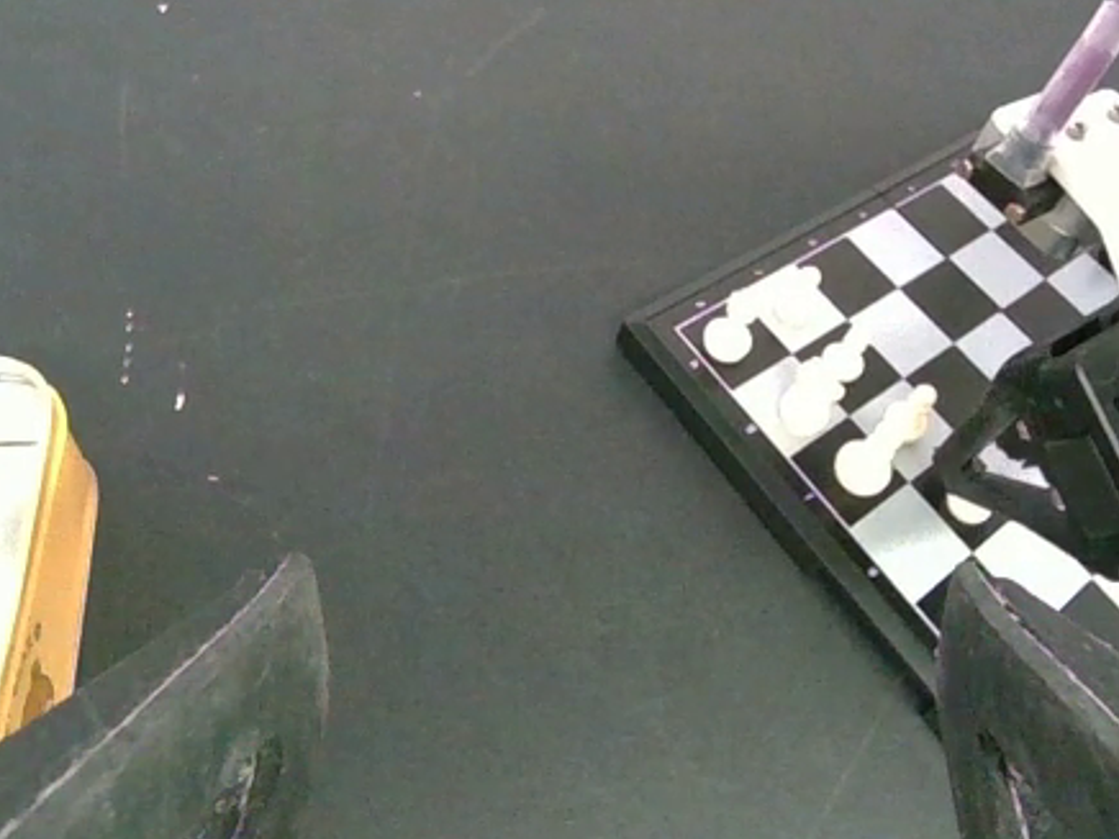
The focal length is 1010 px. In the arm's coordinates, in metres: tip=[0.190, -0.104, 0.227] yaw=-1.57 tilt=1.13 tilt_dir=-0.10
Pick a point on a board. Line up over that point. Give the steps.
Board: pixel (920, 262)
Going straight down, the gripper lands: below the picture
Offset right in the picture ≈ 0.164 m
Offset up in the picture ≈ 0.238 m
Picture right, in the arm's axes = (cos(yaw), sin(yaw)) = (cos(-1.57), sin(-1.57)) = (0.001, -1.000)
Picture up, in the arm's axes = (-sin(yaw), cos(yaw)) = (1.000, 0.001)
Move = offset right * picture right + offset up * picture up = 0.164 * (0.001, -1.000) + 0.238 * (1.000, 0.001) = (0.238, -0.164) m
Target = tip + move = (0.190, -0.104) + (0.238, -0.164) = (0.428, -0.268) m
Distance to move = sqrt(0.238^2 + (-0.164)^2) = 0.289 m
Lined up to begin with (within 0.02 m)? 0.289 >= 0.02, so no
